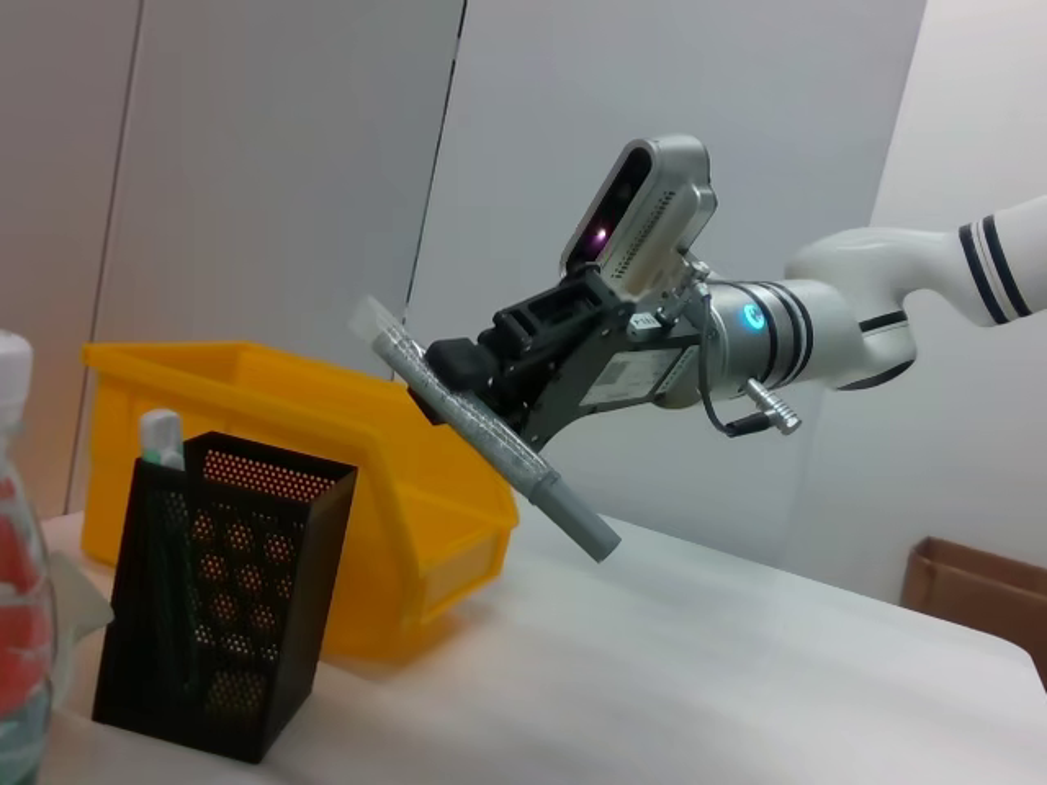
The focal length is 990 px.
Give me the width of the pen holder @ (229, 604), please. Answer in a sentence. -> That'd be about 9.7 cm.
Give me the direct distance from the pen holder @ (229, 604) to the trash can @ (393, 493). Tell me briefly. -> approx 11.0 cm
Could you estimate how far the pen holder @ (229, 604) is from the camera? Answer in a sentence. -> Its depth is about 39.6 cm.
